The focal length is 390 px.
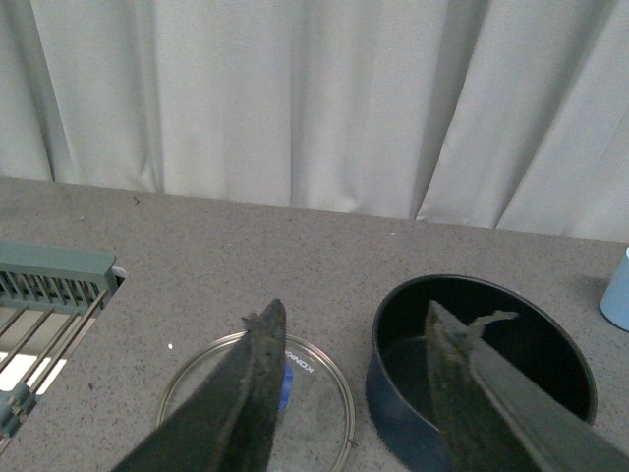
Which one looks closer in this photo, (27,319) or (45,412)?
(45,412)

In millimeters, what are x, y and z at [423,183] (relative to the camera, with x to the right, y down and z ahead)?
(159, -86, 572)

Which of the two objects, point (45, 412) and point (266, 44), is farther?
point (266, 44)

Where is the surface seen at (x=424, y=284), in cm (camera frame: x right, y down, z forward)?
(10.3, 4.0, 36.8)

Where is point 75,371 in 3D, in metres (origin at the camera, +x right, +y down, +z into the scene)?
(-0.224, 0.121, 0.365)

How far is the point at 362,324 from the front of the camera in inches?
16.98

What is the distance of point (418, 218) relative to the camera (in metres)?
0.607

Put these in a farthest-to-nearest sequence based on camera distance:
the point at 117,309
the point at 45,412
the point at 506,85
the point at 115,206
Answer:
the point at 115,206, the point at 506,85, the point at 117,309, the point at 45,412

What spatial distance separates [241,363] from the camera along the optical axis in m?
0.075

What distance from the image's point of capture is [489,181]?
0.563m

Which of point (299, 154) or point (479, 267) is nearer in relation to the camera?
point (479, 267)

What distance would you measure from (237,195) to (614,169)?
541 mm

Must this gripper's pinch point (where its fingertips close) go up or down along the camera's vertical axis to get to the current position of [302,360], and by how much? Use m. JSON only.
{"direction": "down", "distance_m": 0.098}

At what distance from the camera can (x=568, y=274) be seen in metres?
0.529

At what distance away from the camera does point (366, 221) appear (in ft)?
1.962

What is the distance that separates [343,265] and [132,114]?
36.8 cm

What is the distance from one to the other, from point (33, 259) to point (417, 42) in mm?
533

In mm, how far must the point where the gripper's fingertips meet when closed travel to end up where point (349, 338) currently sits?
325

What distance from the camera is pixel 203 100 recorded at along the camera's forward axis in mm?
525

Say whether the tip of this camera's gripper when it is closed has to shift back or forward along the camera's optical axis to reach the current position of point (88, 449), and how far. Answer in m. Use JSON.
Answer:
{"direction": "forward", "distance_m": 0.207}

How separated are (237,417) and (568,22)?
56.0 cm

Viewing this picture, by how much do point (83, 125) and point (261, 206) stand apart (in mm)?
280

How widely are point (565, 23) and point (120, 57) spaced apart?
0.544 metres

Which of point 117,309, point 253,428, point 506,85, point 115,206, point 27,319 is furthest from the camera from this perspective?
point 115,206

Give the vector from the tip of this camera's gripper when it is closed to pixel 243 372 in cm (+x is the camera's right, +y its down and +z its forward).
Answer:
(-2.3, 0.6, -2.9)

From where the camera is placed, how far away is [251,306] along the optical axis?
1.453ft

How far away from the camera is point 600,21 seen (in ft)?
1.400
